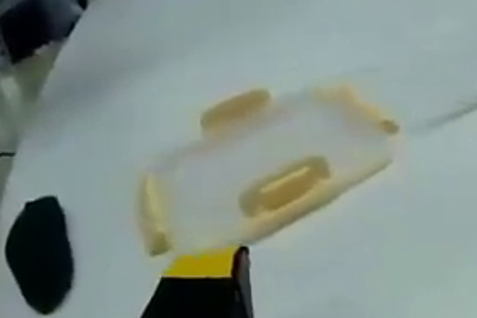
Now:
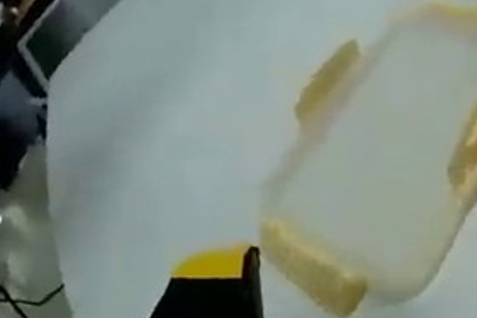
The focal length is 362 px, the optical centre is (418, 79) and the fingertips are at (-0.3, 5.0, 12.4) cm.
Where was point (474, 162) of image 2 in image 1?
[270, 208]
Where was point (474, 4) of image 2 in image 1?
[372, 103]
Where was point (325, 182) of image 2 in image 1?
[195, 174]
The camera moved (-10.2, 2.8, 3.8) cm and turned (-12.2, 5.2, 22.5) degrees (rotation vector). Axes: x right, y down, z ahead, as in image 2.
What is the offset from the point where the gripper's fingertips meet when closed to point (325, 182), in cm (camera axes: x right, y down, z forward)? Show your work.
In image 1: (195, 174)
Lens distortion: too large to triangulate
Estimated depth ~ 18.8 cm
Right of the camera ~ -5.1 cm
Down from the camera ~ 5.7 cm
Offset = (right, down, depth) - fingertips = (-5.1, 5.7, 18.8) - (-0.3, 5.0, 12.4) = (-4.8, 0.7, 6.4) cm
Between the fingers? no
